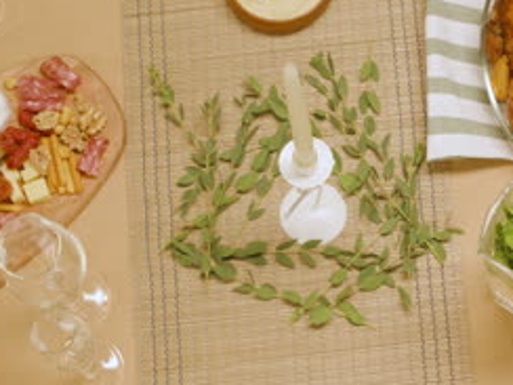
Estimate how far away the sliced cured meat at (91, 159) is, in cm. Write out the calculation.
Edges: (100, 134), (86, 177)
True size: about 6.2 cm
Apparent size = sqrt((100 - 86)^2 + (177 - 134)^2) = 45 px
Focal length: about 890 px
Distance from the camera = focal length * true size / apparent size = 890 * 6.2 / 45 = 122.6 cm
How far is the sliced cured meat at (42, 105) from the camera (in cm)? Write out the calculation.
Edges: (17, 105), (62, 103)
True size: about 6.3 cm
Apparent size = sqrt((62 - 17)^2 + (105 - 103)^2) = 45 px
Distance from the camera = focal length * true size / apparent size = 890 * 6.3 / 45 = 124.6 cm
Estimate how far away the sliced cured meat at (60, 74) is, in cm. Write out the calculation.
Edges: (44, 60), (76, 88)
True size: about 6.0 cm
Apparent size = sqrt((76 - 44)^2 + (88 - 60)^2) = 43 px
Distance from the camera = focal length * true size / apparent size = 890 * 6.0 / 43 = 124.2 cm
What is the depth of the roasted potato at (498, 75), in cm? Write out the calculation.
Edges: (499, 57), (502, 101)
True size: about 5.9 cm
Apparent size = sqrt((502 - 499)^2 + (101 - 57)^2) = 44 px
Distance from the camera = focal length * true size / apparent size = 890 * 5.9 / 44 = 119.3 cm
